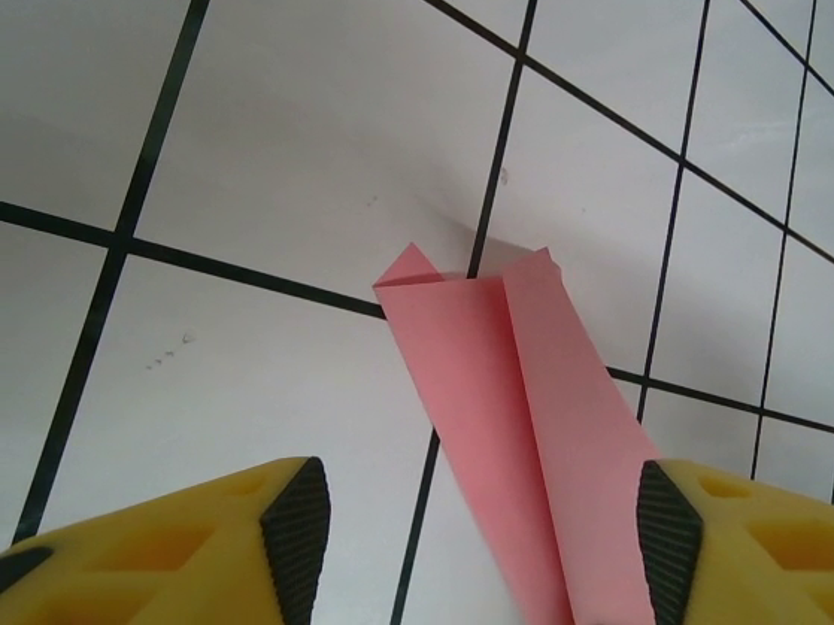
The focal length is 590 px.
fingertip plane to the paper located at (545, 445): 89 mm
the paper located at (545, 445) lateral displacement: right by 23 mm
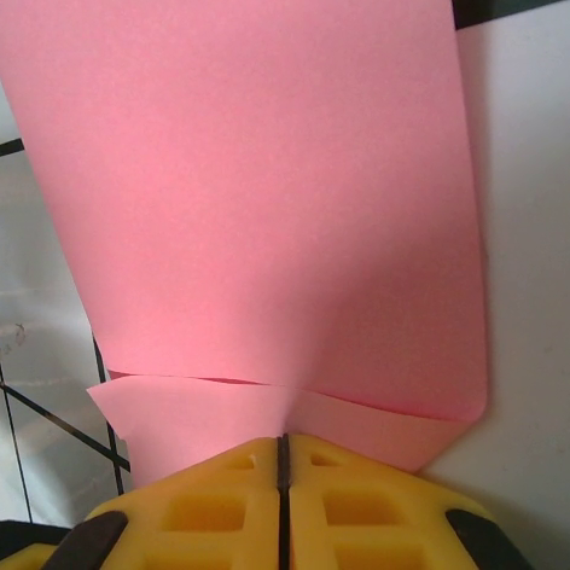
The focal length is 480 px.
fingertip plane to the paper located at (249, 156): 16 mm
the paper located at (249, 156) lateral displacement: left by 7 mm
